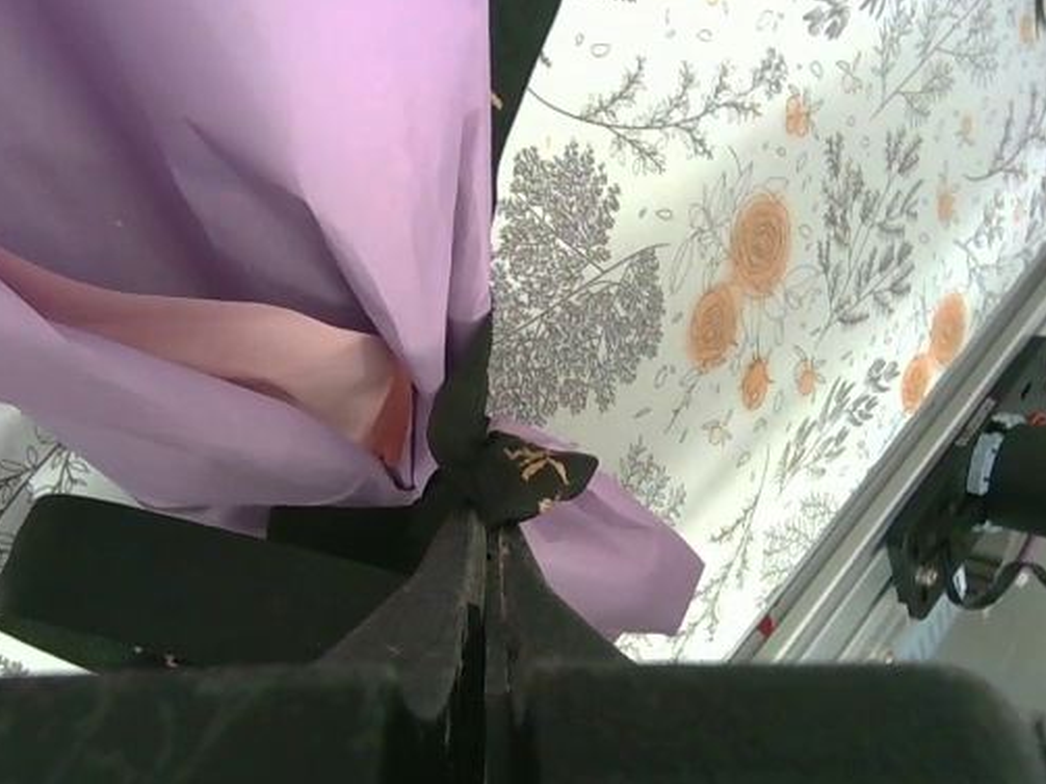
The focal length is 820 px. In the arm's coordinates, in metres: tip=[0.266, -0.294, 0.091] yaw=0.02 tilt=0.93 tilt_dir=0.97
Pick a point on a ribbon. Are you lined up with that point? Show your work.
Ribbon: at (516, 479)
Going straight down, the gripper lands at: (420, 506)
Error right in the image ~ 0.001 m
Error up in the image ~ 0.011 m
Image right, in the arm's axes = (cos(yaw), sin(yaw)) = (cos(0.02), sin(0.02)) = (1.000, 0.020)
Image up, in the arm's axes = (-sin(yaw), cos(yaw)) = (-0.020, 1.000)
Move = error right * image right + error up * image up = 0.001 * (1.000, 0.020) + 0.011 * (-0.020, 1.000) = (0.001, 0.011) m
Target = tip + move = (0.266, -0.294) + (0.001, 0.011) = (0.267, -0.283) m
Distance to move = sqrt(0.001**2 + 0.011**2) = 0.011 m
Lined up (within 0.02 m)? 0.011 < 0.02, so yes
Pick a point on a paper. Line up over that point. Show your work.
Paper: at (173, 136)
Going straight down, the gripper lands at: (420, 506)
Error right in the image ~ -0.043 m
Error up in the image ~ 0.069 m
Image right, in the arm's axes = (cos(yaw), sin(yaw)) = (cos(0.02), sin(0.02)) = (1.000, 0.020)
Image up, in the arm's axes = (-sin(yaw), cos(yaw)) = (-0.020, 1.000)
Move = error right * image right + error up * image up = -0.043 * (1.000, 0.020) + 0.069 * (-0.020, 1.000) = (-0.044, 0.068) m
Target = tip + move = (0.266, -0.294) + (-0.044, 0.068) = (0.222, -0.226) m
Distance to move = sqrt((-0.044)**2 + 0.068**2) = 0.081 m
Lined up before the move (within 0.02 m)? 0.081 >= 0.02, so no
